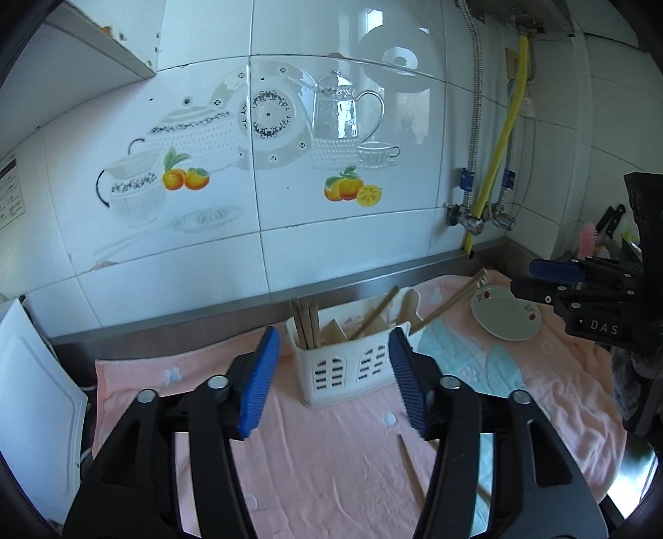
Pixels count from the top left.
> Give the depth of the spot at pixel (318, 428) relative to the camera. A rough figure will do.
Approximately 32 centimeters.
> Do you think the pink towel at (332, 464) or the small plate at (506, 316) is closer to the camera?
The pink towel.
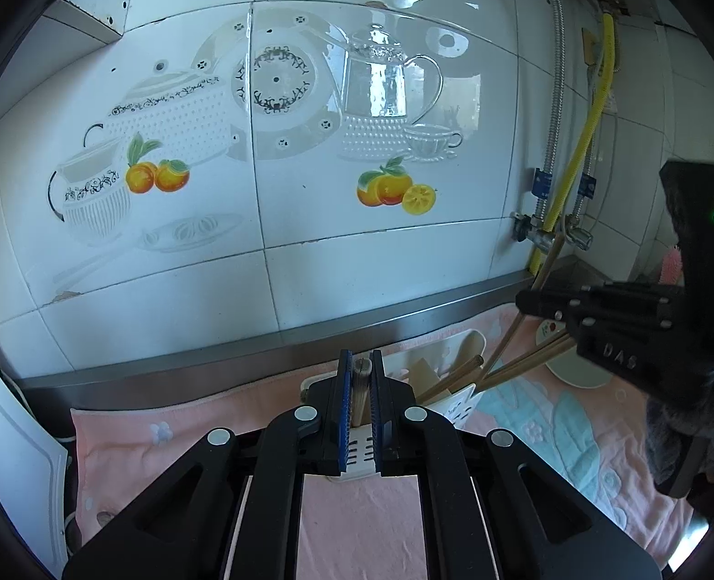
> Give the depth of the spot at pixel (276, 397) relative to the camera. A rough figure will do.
Approximately 32 centimeters.
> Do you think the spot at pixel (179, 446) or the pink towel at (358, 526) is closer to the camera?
The pink towel at (358, 526).
